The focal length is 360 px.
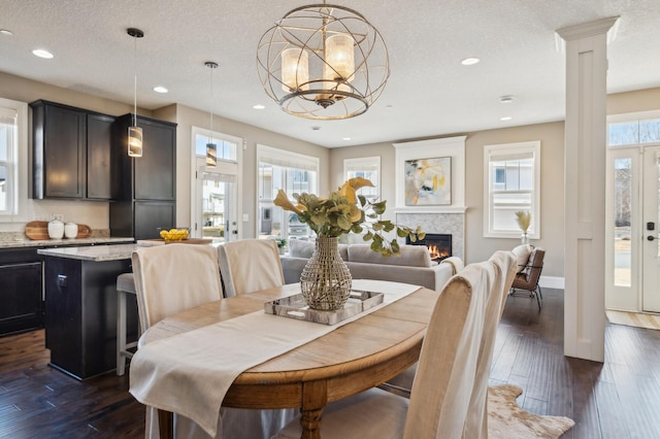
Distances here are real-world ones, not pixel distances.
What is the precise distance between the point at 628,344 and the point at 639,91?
3271 millimetres

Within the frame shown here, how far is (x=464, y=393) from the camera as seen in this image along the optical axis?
1056mm

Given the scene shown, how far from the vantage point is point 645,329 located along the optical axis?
380 centimetres

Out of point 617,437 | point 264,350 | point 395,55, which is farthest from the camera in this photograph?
point 395,55

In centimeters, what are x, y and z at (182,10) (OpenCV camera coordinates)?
(-115, -162, 282)

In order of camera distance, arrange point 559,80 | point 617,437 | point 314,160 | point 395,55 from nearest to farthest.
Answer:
point 617,437 < point 395,55 < point 559,80 < point 314,160

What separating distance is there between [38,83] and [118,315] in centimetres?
340

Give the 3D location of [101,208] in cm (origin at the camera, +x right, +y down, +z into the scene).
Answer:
(-311, -15, 495)

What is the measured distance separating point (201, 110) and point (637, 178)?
591 cm

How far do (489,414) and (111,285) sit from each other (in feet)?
8.97

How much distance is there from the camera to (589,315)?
296cm

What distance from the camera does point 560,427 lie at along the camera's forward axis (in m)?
2.02

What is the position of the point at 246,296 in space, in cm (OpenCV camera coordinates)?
(-44, 41, 192)

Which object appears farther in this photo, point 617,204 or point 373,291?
point 617,204

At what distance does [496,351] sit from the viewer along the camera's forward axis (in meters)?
3.17

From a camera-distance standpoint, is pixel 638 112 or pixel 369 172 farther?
pixel 369 172

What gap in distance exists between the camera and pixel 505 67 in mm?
3859

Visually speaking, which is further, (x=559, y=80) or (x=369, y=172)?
(x=369, y=172)

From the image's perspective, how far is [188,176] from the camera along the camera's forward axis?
5.29 m

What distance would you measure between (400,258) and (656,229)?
10.8 feet

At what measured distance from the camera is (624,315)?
170 inches

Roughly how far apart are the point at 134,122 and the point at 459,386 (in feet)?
15.8

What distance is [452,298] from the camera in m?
0.90
